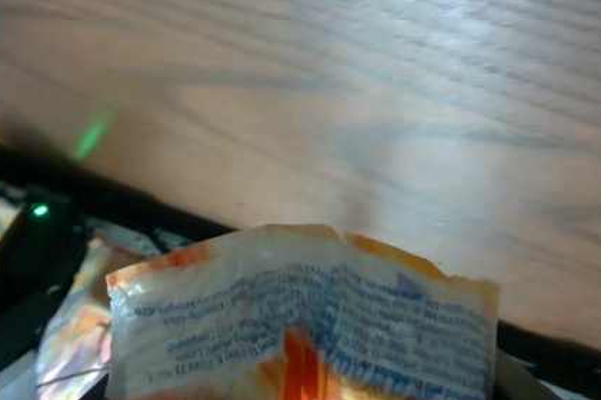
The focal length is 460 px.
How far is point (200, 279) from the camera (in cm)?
7.2
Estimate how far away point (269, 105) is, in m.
0.203
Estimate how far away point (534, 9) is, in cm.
12.1
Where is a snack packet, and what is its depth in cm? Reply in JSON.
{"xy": [299, 336], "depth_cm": 7.1}
